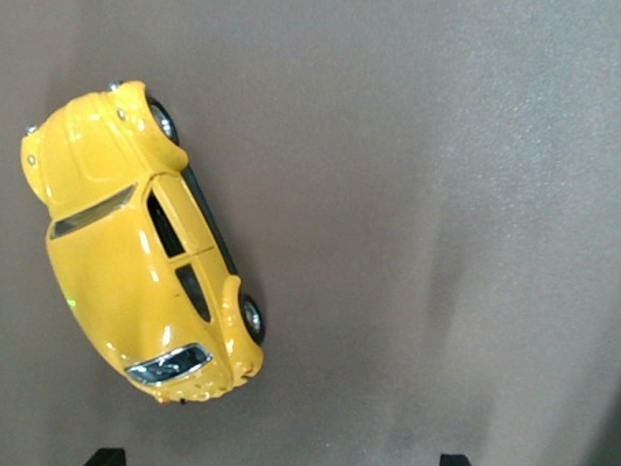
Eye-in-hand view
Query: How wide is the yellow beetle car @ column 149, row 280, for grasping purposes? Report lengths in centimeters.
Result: 5.1cm
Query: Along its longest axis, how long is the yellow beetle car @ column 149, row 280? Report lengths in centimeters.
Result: 10.2cm
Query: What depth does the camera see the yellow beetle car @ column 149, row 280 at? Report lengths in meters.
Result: 0.148m
